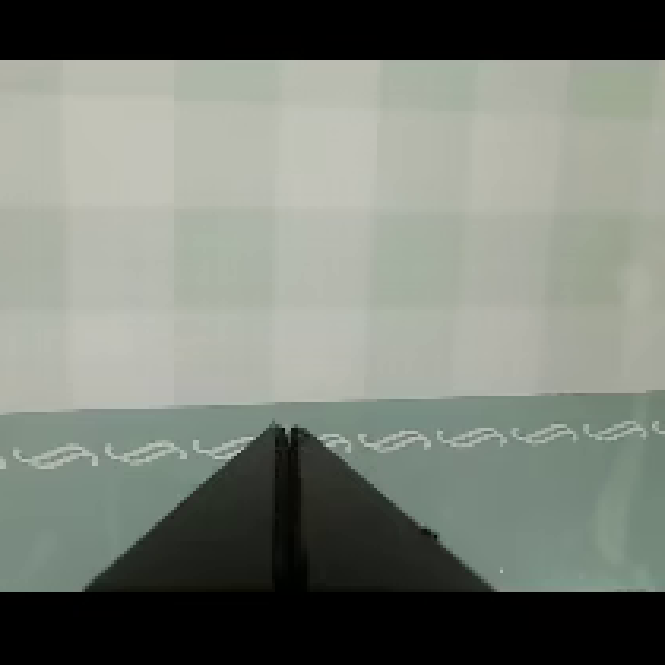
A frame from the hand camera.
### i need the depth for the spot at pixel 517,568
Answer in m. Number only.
0.356

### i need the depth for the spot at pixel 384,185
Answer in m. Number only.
0.311

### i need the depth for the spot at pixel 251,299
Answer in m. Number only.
0.308

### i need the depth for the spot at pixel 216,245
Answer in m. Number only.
0.301

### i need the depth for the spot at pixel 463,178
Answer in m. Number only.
0.318

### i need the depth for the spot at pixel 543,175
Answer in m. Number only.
0.325

